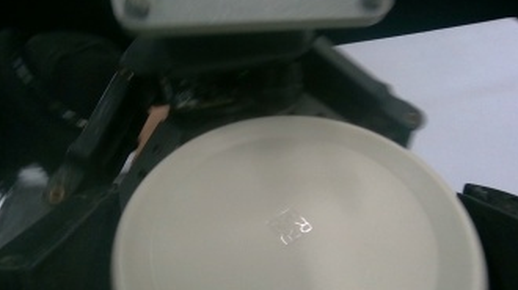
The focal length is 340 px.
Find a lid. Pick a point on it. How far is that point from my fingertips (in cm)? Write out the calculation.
Where the fingertips would meet: pixel (283, 196), depth ≈ 11.2 cm
Lid: pixel (297, 254), depth ≈ 7.1 cm
Ahead = object depth - fingertip depth = 7.1 - 11.2 = -4.1 cm
Right of the fingertips ≈ 0.0 cm
Down from the fingertips ≈ 1.0 cm
Total distance = √(ahead² + right² + down²) = √((-4.1)² + 0.0² + 1.0²) = 4.2 cm
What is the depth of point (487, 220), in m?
0.075
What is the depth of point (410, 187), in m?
0.081
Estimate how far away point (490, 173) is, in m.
0.291
